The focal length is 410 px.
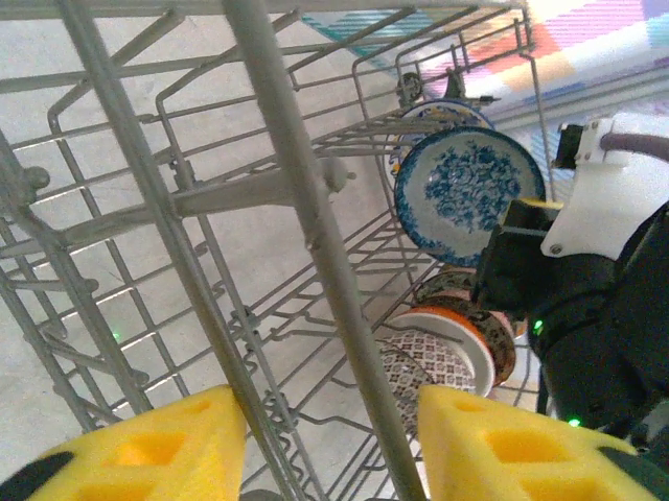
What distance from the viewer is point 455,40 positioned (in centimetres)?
47.8

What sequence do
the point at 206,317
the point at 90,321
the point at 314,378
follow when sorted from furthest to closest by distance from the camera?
1. the point at 314,378
2. the point at 90,321
3. the point at 206,317

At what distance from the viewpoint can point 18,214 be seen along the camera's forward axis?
9.8 centimetres

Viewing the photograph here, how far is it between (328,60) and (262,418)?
0.423m

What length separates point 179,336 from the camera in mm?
292

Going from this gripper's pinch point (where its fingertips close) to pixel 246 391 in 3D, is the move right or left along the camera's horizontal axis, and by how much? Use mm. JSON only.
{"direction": "left", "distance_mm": 18}

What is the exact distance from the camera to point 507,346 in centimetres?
39.6

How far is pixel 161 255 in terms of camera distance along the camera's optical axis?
28.6 centimetres

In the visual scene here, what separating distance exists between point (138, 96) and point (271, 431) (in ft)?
0.874

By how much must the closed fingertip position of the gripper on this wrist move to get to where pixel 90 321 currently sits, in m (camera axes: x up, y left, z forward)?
(0.017, 0.062, 0.012)

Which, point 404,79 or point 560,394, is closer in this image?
point 560,394

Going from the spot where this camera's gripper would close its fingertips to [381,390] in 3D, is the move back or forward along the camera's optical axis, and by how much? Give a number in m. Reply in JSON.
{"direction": "back", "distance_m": 0.029}

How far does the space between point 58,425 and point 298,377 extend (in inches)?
7.56

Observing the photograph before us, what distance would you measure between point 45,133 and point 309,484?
0.348m

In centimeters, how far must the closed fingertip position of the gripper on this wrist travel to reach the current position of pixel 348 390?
35.2

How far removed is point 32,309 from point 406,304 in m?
0.325

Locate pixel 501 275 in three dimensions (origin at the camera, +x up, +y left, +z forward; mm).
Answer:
(-14, -104, 246)

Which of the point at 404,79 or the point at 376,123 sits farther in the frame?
the point at 404,79

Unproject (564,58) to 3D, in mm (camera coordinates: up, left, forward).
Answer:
(261, -319, 548)

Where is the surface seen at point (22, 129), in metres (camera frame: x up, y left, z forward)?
(0.069, 0.174, 0.230)

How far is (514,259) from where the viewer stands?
23.9cm

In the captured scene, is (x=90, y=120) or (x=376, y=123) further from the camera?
(x=376, y=123)

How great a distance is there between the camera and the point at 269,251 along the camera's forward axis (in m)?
0.359

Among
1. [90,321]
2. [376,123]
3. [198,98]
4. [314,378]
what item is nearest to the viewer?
[90,321]

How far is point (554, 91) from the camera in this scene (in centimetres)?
65.0

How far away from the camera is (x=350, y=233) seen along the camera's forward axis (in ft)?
1.460

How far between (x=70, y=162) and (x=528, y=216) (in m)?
0.286
